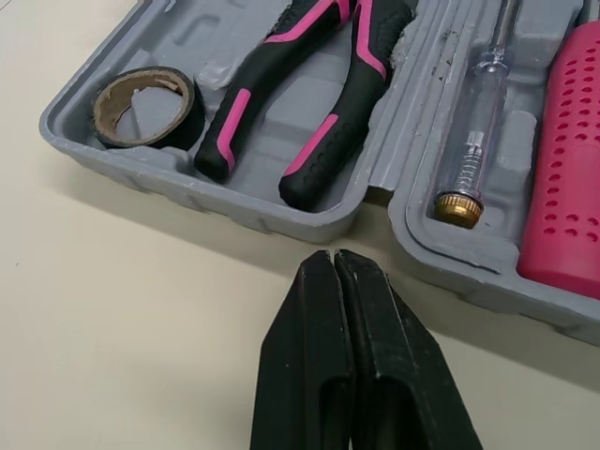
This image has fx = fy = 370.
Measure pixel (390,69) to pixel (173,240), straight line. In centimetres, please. 9.7 centimetres.
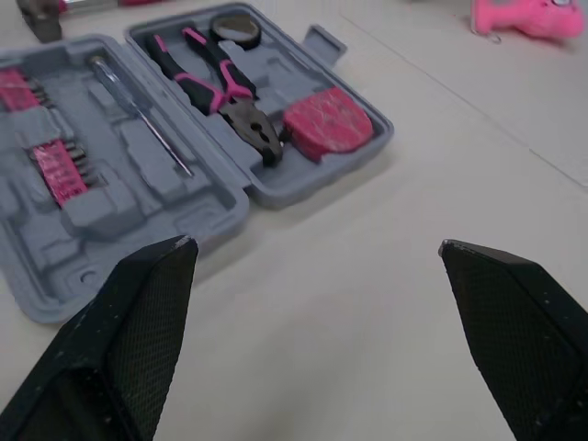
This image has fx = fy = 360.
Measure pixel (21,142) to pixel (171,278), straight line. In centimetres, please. 19.6 centimetres.
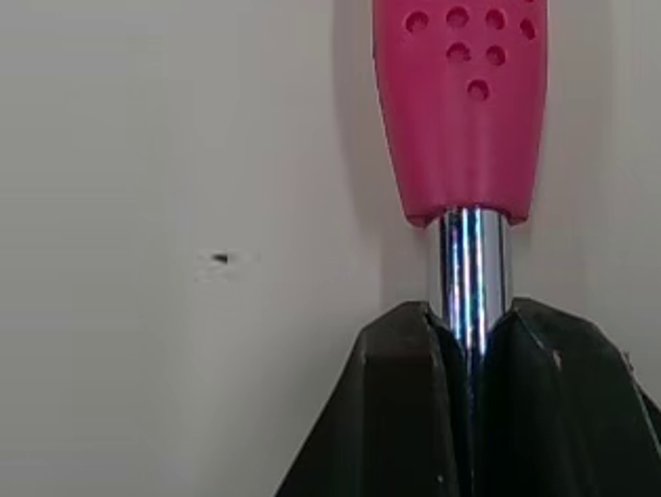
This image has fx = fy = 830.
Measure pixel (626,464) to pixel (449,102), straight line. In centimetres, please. 4.7 centimetres.
